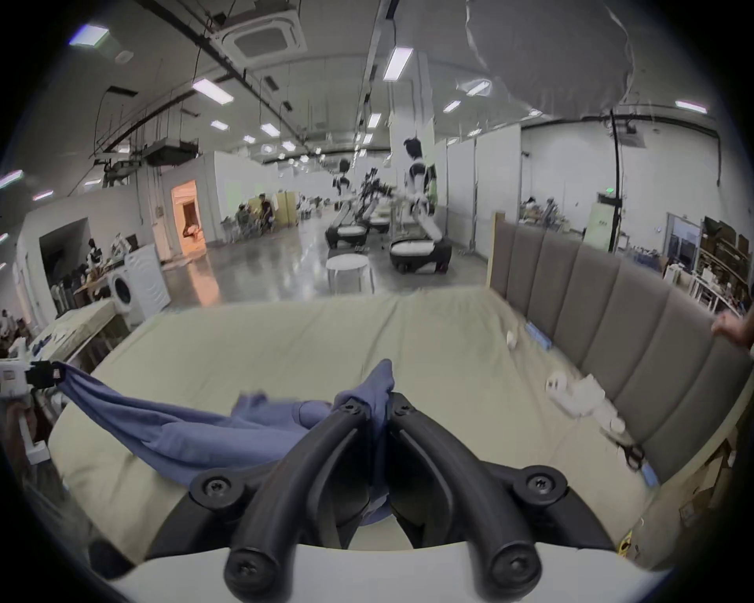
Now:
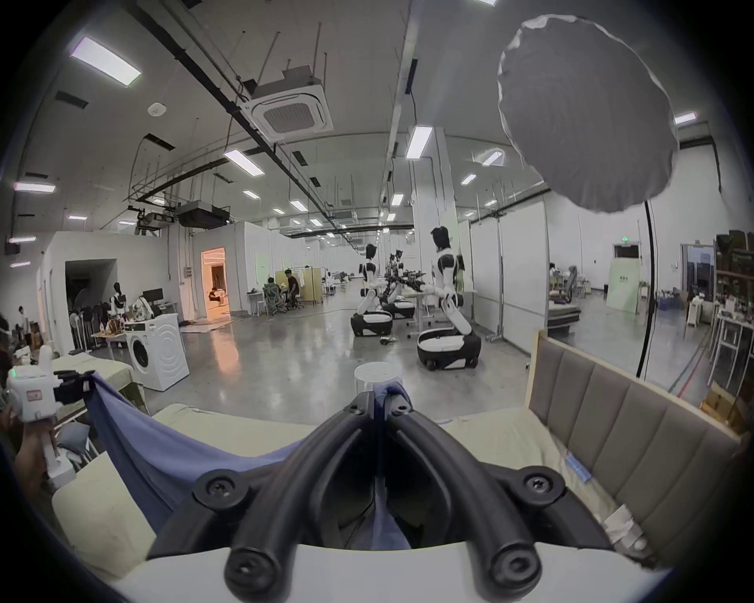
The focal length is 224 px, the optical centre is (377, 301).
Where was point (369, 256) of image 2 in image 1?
[343, 170]
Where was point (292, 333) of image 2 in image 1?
[268, 253]
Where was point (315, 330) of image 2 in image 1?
[290, 249]
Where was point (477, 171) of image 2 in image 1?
[461, 99]
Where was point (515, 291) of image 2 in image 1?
[487, 208]
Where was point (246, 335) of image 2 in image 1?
[222, 260]
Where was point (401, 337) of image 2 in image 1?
[375, 248]
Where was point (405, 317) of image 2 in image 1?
[379, 231]
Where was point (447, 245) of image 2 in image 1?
[419, 155]
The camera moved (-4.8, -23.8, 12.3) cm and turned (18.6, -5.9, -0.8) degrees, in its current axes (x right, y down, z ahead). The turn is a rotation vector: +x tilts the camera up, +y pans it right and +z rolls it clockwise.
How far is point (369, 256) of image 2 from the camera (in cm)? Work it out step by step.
Match in image 1: (343, 170)
Lens distortion: too large to triangulate
Estimated depth ~ 383.3 cm
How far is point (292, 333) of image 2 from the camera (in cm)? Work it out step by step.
Match in image 1: (268, 253)
Lens distortion: too large to triangulate
Estimated depth ~ 439.0 cm
